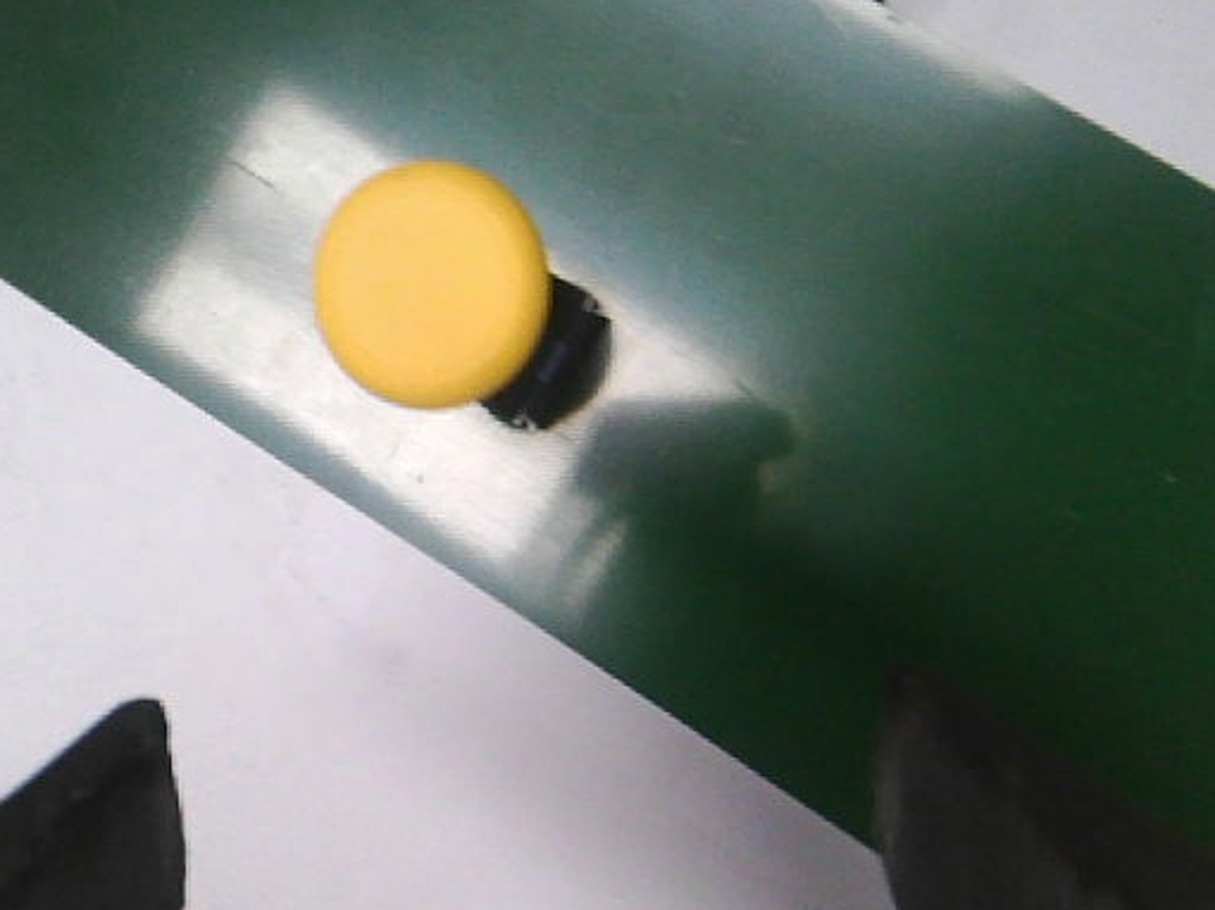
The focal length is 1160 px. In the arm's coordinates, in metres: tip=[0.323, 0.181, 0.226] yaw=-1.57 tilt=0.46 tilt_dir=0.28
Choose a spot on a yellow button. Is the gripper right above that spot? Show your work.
Yellow button: at (430, 263)
Where the gripper would land: (615, 659)
Error right in the picture ≈ -0.012 m
Error up in the picture ≈ 0.056 m
Picture right, in the arm's axes = (cos(yaw), sin(yaw)) = (cos(-1.57), sin(-1.57)) = (0.001, -1.000)
Picture up, in the arm's axes = (-sin(yaw), cos(yaw)) = (1.000, 0.001)
Move = error right * picture right + error up * picture up = -0.012 * (0.001, -1.000) + 0.056 * (1.000, 0.001) = (0.056, 0.012) m
New position = tip + move = (0.323, 0.181) + (0.056, 0.012) = (0.379, 0.193) m
Length of the move = sqrt(0.056^2 + 0.012^2) = 0.057 m
Lined up (within 0.02 m)? 0.057 >= 0.02, so no
